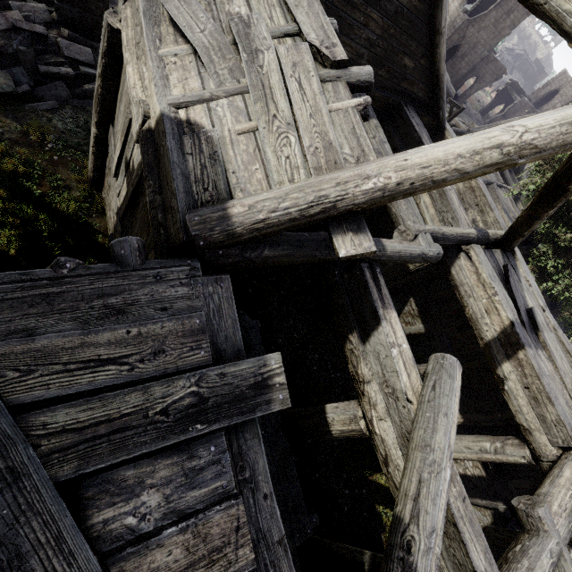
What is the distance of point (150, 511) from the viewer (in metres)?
2.01

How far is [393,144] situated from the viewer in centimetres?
798

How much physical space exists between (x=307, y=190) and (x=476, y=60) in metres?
49.1

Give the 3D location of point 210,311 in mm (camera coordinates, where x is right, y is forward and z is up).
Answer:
(-715, 2709, -241)

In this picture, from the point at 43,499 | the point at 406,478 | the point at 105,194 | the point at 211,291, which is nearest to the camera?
the point at 43,499

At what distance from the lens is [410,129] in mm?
7582

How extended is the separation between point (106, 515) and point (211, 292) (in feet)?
5.81

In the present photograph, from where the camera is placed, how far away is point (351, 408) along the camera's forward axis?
14.4ft

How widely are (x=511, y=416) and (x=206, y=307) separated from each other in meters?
9.88

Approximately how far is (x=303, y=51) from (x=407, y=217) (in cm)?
332

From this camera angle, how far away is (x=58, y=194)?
7605mm

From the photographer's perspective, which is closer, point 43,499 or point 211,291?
point 43,499

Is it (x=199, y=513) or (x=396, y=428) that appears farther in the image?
(x=396, y=428)

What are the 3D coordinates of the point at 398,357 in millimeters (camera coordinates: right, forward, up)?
(1508, 3846, -967)

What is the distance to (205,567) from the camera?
201cm

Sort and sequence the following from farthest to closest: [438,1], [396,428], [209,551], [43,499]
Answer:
1. [438,1]
2. [396,428]
3. [209,551]
4. [43,499]

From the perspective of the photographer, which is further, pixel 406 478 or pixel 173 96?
pixel 173 96

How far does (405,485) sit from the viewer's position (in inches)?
115

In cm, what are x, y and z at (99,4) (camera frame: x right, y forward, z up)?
(-579, 889, 874)

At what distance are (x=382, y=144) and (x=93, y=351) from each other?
6369 mm

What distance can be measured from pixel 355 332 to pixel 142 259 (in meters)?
2.99

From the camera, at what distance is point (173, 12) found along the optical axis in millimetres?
3830

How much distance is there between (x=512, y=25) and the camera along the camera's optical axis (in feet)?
107
